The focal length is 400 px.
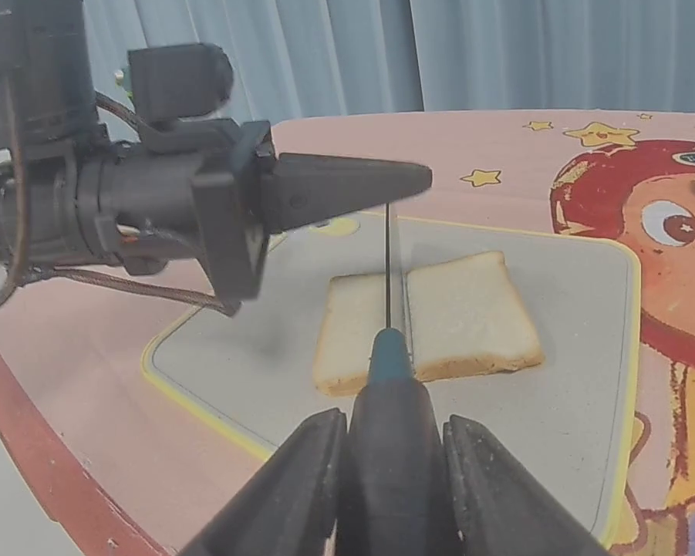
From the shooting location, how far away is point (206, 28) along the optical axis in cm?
126.8

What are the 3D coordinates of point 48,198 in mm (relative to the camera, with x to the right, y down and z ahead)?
(-129, -29, 151)

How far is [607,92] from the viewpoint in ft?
2.534

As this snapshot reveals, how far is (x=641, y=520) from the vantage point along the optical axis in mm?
108

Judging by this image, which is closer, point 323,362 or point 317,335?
point 323,362

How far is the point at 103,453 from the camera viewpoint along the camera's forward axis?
18.8 centimetres

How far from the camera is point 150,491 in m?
0.167

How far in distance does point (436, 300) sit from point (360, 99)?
1.063 m

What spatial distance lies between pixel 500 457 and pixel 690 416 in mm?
124

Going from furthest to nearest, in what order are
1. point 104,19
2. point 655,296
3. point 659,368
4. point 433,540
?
point 104,19 → point 655,296 → point 659,368 → point 433,540

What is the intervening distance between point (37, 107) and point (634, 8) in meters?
1.043

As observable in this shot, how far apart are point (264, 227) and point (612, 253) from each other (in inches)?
7.86

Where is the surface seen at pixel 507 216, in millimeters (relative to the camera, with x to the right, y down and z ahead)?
(118, -44, 279)

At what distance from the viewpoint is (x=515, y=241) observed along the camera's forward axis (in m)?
0.248

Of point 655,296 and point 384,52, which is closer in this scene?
point 655,296

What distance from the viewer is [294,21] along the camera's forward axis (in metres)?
1.089

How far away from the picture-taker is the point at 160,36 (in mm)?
1392
